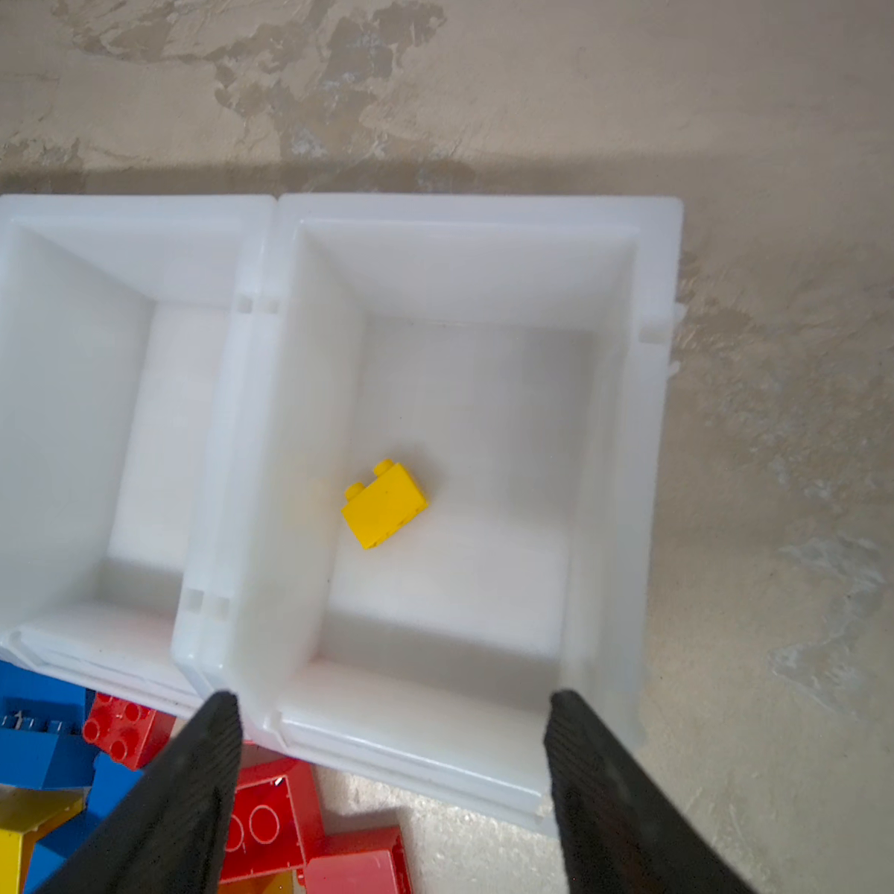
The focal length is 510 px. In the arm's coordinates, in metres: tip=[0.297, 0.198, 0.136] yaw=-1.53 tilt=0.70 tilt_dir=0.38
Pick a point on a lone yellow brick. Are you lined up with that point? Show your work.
Lone yellow brick: pixel (384, 503)
Spot straight below the gripper: (466, 625)
Offset right in the picture ≈ -0.029 m
Offset up in the picture ≈ 0.045 m
Picture right, in the arm's axes = (cos(yaw), sin(yaw)) = (cos(-1.53), sin(-1.53)) = (0.041, -0.999)
Picture up, in the arm's axes = (-sin(yaw), cos(yaw)) = (0.999, 0.041)
Move = offset right × picture right + offset up × picture up = -0.029 × (0.041, -0.999) + 0.045 × (0.999, 0.041) = (0.044, 0.031) m
New position = tip + move = (0.297, 0.198) + (0.044, 0.031) = (0.341, 0.229) m
Length of the move = √(0.044² + 0.031²) = 0.054 m
Lined up (within 0.02 m)? 0.054 ≥ 0.02, so no
